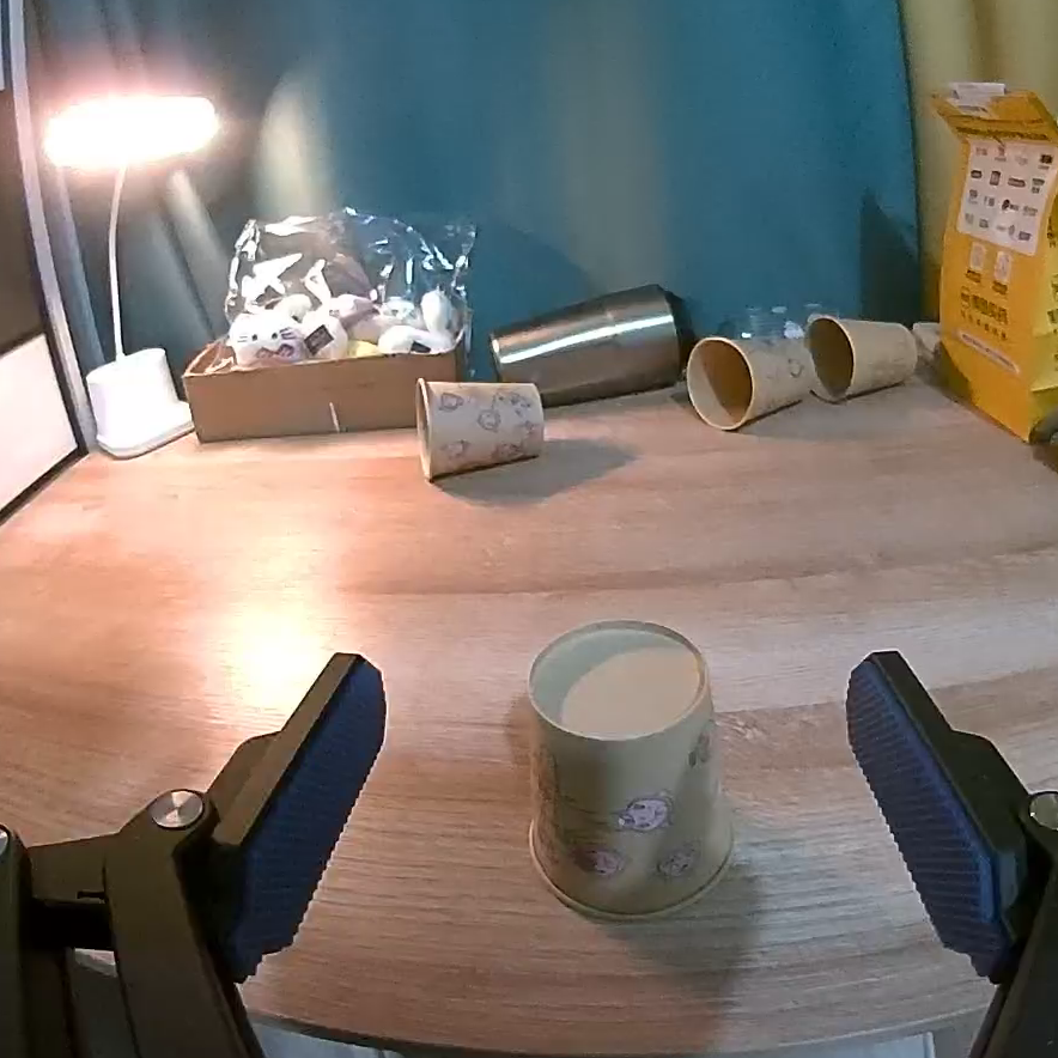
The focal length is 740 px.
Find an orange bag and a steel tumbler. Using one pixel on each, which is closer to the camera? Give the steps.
Orange bag: pixel (1016, 278), depth: about 46.2 cm
Steel tumbler: pixel (588, 362), depth: about 59.3 cm
Comparison: 46.2 < 59.3
Closer: orange bag
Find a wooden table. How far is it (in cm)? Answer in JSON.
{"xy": [747, 517], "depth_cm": 43.6}
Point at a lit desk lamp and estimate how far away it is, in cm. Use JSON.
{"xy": [131, 397], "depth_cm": 58.7}
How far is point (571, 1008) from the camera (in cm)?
17.9
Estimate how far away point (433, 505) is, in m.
0.475
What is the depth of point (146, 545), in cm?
43.8
